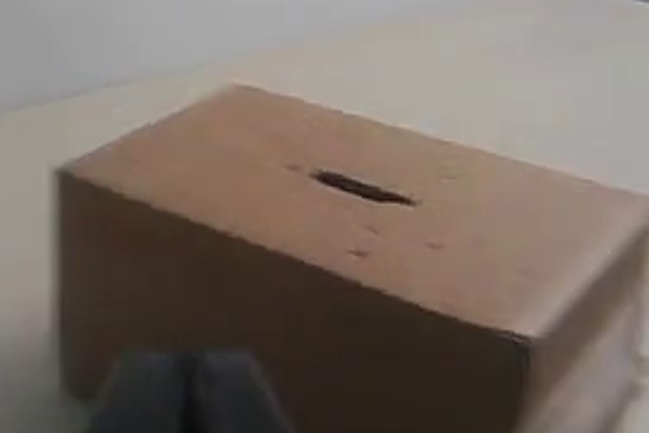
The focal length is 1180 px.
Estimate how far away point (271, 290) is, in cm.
40.0
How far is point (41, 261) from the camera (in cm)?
59.5
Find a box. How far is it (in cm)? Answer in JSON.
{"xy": [437, 297], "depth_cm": 37.0}
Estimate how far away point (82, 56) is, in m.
0.80
